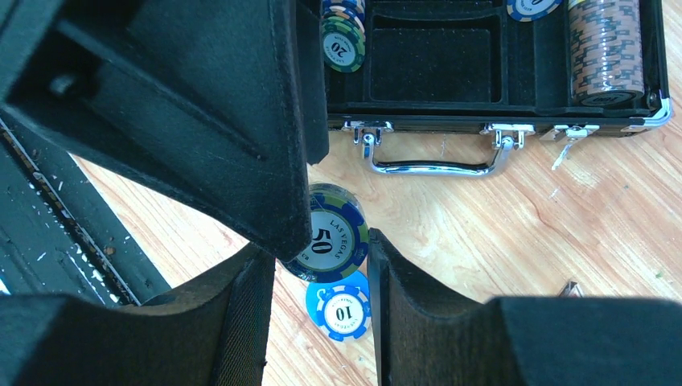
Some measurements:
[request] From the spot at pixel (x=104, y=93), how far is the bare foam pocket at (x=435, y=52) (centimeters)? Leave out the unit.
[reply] 24.6
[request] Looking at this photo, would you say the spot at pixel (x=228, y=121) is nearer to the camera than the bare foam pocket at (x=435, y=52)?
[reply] yes
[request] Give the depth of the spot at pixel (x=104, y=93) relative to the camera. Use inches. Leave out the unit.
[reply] 3.2
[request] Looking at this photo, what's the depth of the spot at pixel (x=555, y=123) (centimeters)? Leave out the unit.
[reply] 22.6
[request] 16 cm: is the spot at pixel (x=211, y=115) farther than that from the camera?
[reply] no
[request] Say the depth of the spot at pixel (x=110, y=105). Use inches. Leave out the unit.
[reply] 3.3
